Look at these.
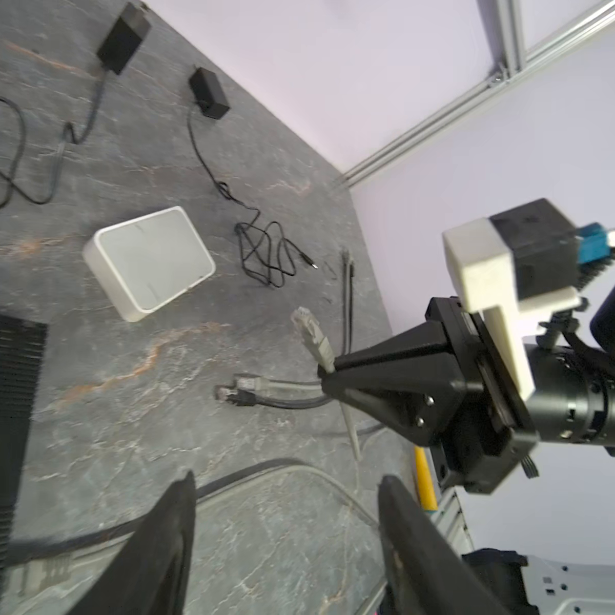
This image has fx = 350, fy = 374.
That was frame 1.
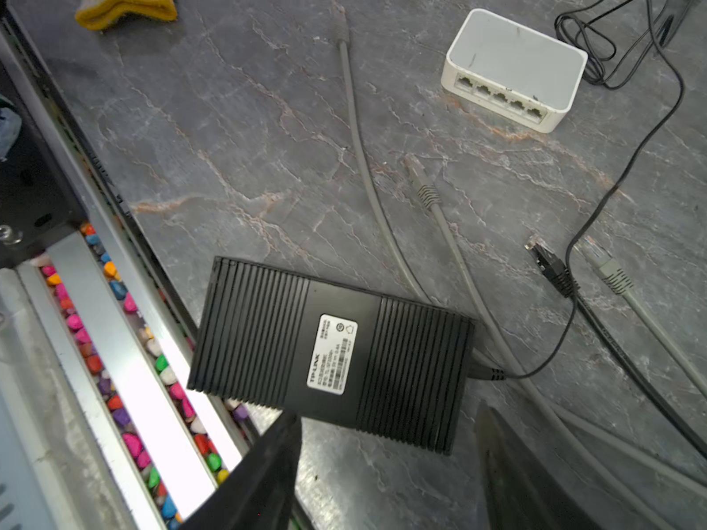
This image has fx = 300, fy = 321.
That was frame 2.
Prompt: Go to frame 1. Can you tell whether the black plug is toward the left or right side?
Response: Left.

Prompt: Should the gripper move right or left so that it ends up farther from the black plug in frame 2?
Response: Left.

